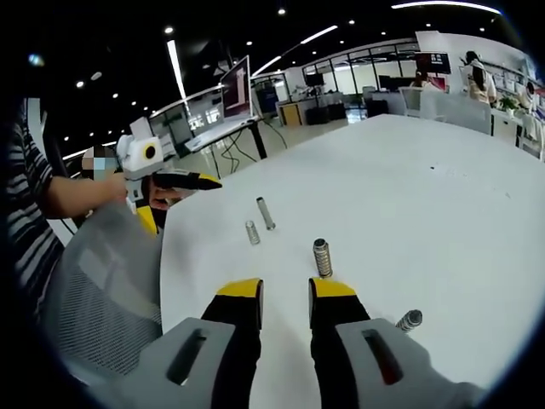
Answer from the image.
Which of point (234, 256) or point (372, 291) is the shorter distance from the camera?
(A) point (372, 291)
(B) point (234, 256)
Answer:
A
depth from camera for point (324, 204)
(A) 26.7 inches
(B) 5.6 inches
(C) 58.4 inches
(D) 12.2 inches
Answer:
D
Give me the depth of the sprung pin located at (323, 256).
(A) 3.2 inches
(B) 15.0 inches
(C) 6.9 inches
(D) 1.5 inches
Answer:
C
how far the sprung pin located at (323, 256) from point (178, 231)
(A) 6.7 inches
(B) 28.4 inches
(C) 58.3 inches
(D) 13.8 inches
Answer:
D
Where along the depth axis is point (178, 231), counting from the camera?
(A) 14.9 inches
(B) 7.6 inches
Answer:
A
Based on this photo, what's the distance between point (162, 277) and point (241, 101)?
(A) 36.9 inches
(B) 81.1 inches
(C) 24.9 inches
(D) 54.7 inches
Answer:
C
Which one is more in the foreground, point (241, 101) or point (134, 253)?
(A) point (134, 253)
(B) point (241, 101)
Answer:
A
